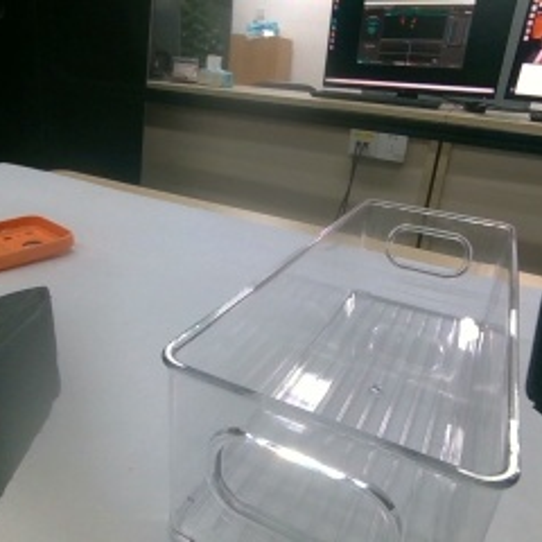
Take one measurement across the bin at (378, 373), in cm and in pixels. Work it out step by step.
True span ≈ 10.3 cm
Opposite edges: (168, 371), (518, 371)
Span in pixels = 518 − 168 = 350 px
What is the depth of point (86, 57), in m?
1.44
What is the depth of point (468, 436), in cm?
23.0
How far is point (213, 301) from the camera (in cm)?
35.0
